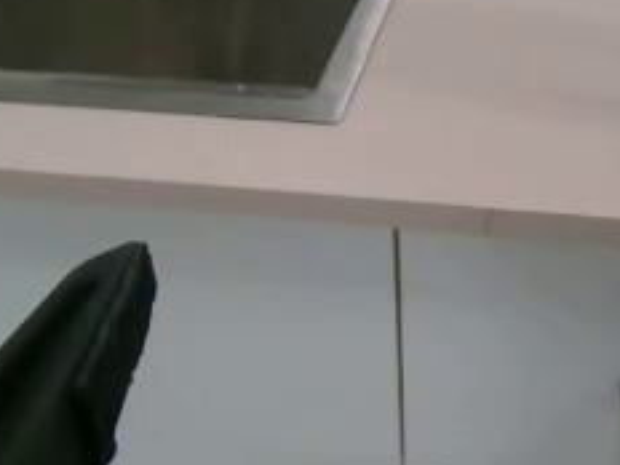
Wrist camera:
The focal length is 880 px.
Which one is more distant from the lens: pixel <52, 17> or pixel <110, 225>?
A. pixel <110, 225> B. pixel <52, 17>
B
depth from camera for pixel <140, 110>
A. 53.3cm B. 111.9cm
A
Estimate the camera's range to pixel <354, 255>.
A. 88.6cm B. 296.2cm C. 48.5cm D. 162.0cm
C
the depth at pixel <474, 330>?
A. 20.5cm B. 49.8cm C. 77.7cm D. 32.0cm
B
Looking at this photo, what's the depth of pixel <287, 223>?
A. 28.9cm B. 17.3cm C. 48.2cm
C
Not the pixel distance, the real one: how far is pixel <140, 110> from pixel <287, 223>?
A. 11.7cm B. 22.6cm C. 43.5cm
A
how about pixel <525, 428>, is it farther than 30cm from the camera
A. Yes B. No
A
